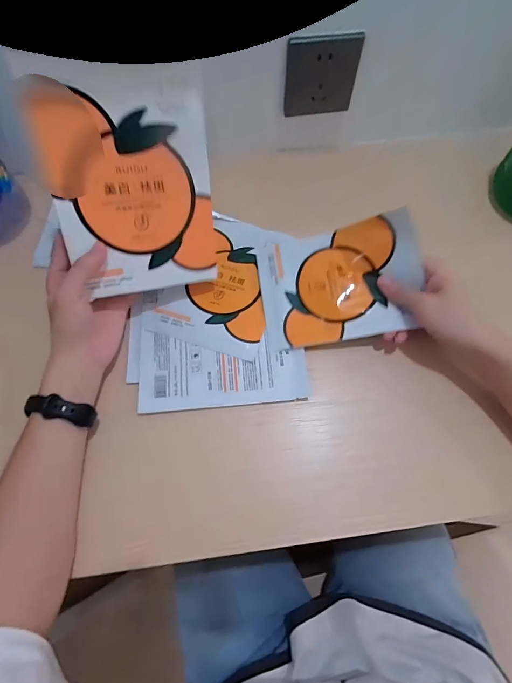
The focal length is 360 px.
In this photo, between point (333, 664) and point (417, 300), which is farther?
point (333, 664)

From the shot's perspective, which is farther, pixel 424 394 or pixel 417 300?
pixel 424 394

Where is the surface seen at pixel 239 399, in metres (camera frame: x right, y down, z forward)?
(-0.017, 0.061, 0.380)

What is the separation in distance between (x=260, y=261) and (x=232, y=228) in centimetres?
6.6

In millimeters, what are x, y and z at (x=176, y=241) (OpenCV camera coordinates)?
(-81, -102, 365)

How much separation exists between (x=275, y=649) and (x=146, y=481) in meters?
0.256

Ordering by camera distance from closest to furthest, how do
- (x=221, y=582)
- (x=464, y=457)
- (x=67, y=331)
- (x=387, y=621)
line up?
1. (x=67, y=331)
2. (x=464, y=457)
3. (x=387, y=621)
4. (x=221, y=582)

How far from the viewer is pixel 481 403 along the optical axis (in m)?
0.379

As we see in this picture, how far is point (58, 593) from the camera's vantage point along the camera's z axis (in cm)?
29.3

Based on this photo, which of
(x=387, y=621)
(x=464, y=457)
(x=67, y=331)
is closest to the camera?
(x=67, y=331)

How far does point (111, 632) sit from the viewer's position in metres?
0.843

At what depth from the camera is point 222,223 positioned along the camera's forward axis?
0.457m

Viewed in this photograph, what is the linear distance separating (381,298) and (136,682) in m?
1.034

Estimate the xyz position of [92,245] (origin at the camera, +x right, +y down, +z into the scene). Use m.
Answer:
(-0.153, -0.090, 0.337)

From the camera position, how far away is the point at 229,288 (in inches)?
16.59

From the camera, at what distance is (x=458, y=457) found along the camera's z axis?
15.07 inches

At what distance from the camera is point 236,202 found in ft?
1.697

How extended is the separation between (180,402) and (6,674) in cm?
22.3

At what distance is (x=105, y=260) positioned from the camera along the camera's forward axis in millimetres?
344

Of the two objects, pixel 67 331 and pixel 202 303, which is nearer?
pixel 67 331

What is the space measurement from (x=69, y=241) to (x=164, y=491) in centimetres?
28.3

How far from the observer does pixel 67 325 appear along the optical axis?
33.5 centimetres

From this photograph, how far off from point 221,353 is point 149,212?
0.158 meters
